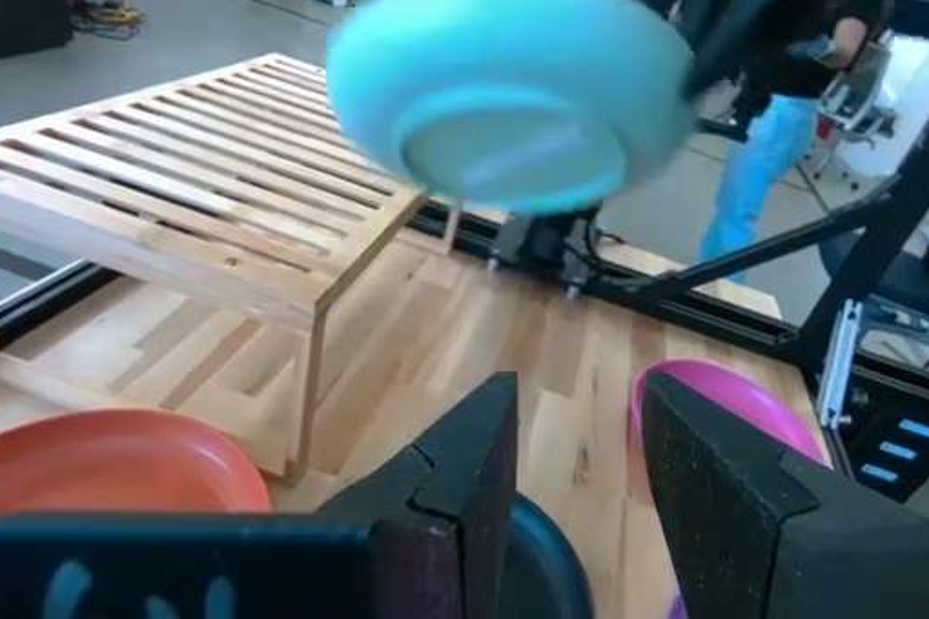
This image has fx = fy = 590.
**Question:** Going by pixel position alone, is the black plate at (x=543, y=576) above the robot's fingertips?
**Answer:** No

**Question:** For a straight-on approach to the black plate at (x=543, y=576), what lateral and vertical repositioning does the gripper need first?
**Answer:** Left: 4 mm; down: 267 mm

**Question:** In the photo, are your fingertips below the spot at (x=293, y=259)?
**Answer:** Yes

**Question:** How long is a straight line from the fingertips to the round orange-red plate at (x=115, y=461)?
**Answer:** ~411 mm

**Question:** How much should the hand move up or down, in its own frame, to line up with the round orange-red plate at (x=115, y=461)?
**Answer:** Down: 180 mm

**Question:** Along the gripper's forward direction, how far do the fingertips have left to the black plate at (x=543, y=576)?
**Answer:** ~221 mm

